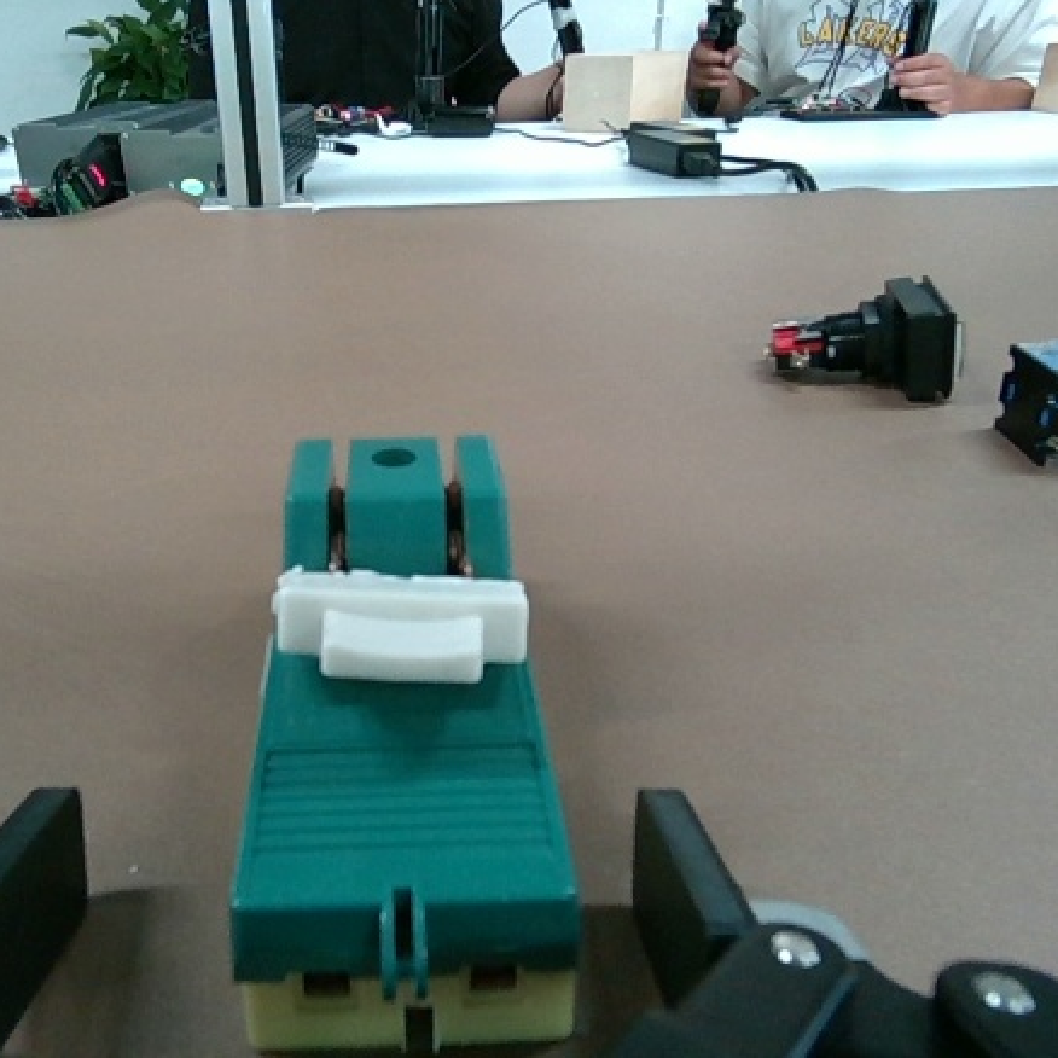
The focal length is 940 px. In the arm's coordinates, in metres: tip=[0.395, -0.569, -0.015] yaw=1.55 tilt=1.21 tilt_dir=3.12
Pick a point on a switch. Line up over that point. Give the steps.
Switch: at (402, 781)
Spot straight below the gripper: (359, 842)
Offset right in the picture ≈ 0.008 m
Offset up in the picture ≈ -0.021 m (measured parallel to the ground, though from here the point appears above the landing spot)
Picture right, in the arm's axes = (cos(yaw), sin(yaw)) = (cos(1.55), sin(1.55)) = (0.021, 1.000)
Picture up, in the arm's axes = (-sin(yaw), cos(yaw)) = (-1.000, 0.021)
Move = offset right × picture right + offset up × picture up = 0.008 × (0.021, 1.000) + (-0.021) × (-1.000, 0.021) = (0.021, 0.008) m
New position = tip + move = (0.395, -0.569) + (0.021, 0.008) = (0.416, -0.561) m
Distance to move = √(0.021² + 0.008²) = 0.022 m
Lined up to begin with (within 0.02 m)? 0.022 ≥ 0.02, so no
